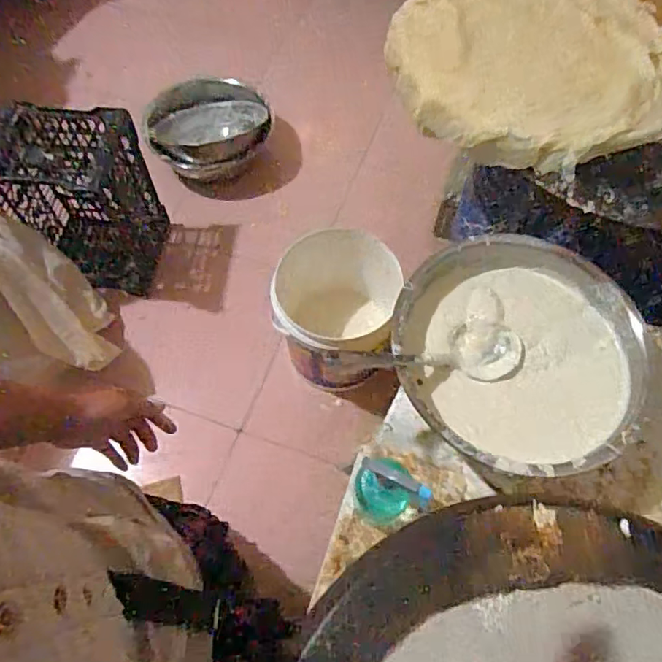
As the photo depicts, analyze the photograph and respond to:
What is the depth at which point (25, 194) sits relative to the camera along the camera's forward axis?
56.11 inches

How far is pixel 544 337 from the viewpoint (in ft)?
2.979

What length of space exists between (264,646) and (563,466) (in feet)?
1.549

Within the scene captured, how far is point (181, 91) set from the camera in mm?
1864

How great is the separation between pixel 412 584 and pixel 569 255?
0.635 m

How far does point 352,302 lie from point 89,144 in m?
0.783

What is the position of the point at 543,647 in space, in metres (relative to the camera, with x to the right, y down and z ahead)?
(0.186, 0.275, 0.495)

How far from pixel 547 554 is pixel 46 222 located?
1453 millimetres

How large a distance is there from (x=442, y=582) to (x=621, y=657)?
0.528ft

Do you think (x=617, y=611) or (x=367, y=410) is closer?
(x=617, y=611)

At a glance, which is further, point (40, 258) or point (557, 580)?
point (40, 258)

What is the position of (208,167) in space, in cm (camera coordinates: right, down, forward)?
(-39.2, -52.4, 176.8)

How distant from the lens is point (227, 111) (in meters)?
1.863

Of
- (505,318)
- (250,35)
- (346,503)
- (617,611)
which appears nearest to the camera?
(617,611)

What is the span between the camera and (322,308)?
58.44 inches

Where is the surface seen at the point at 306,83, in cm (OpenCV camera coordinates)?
(-9.1, -90.7, 200.1)

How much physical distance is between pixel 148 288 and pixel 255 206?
1.566 feet

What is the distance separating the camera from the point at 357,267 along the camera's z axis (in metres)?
1.422

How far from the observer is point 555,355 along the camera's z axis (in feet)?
2.934

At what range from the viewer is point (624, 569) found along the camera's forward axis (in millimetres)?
531

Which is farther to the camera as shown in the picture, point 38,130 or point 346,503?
point 38,130

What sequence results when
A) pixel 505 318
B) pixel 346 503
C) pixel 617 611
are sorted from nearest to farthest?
pixel 617 611 < pixel 346 503 < pixel 505 318

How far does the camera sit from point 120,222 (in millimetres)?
1554
